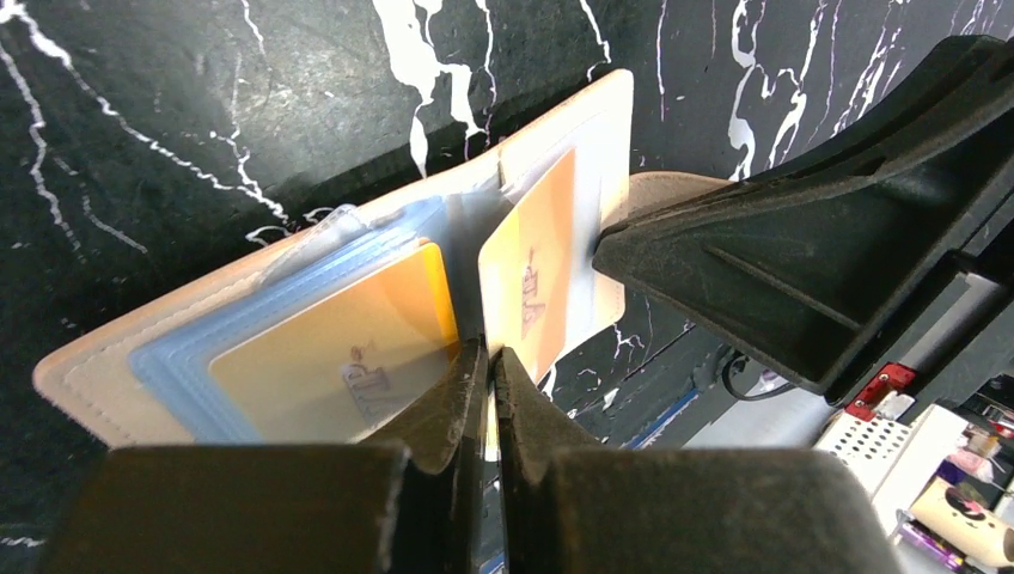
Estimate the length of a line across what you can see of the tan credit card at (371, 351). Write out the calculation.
True size ≈ 5.7 cm
Edge pixels: (248, 418), (451, 308)
Size in pixels = sqrt((451 - 248)^2 + (418 - 308)^2) = 231 px
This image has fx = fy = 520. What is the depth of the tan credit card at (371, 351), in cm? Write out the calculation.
Depth = focal length * true size / size in pixels = 520 * 5.7 / 231 = 12.8 cm
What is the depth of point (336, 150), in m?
0.115
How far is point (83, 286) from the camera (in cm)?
9.6
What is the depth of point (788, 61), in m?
0.217
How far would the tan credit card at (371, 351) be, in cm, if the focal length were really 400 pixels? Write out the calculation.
Depth = focal length * true size / size in pixels = 400 * 5.7 / 231 = 9.9 cm
